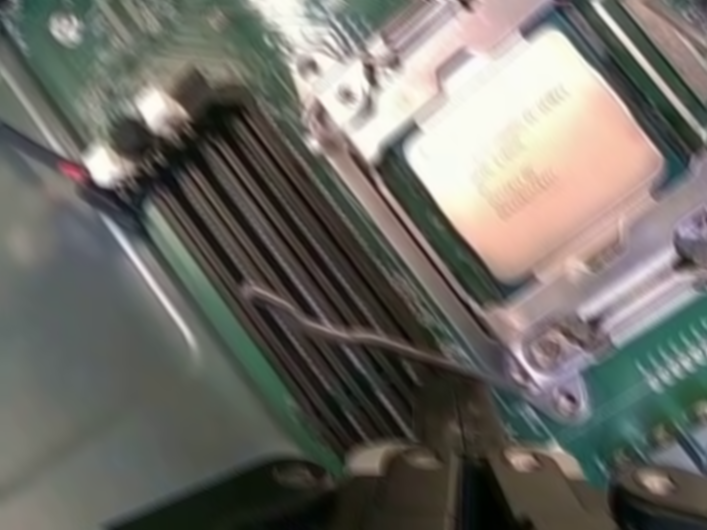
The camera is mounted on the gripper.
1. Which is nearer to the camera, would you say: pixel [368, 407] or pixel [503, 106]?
pixel [503, 106]
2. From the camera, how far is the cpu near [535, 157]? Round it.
16 cm
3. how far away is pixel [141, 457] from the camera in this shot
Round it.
17 cm
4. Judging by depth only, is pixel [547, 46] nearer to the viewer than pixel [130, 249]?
yes
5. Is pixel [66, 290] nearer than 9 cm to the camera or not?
no
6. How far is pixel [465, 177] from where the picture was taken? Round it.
16 cm
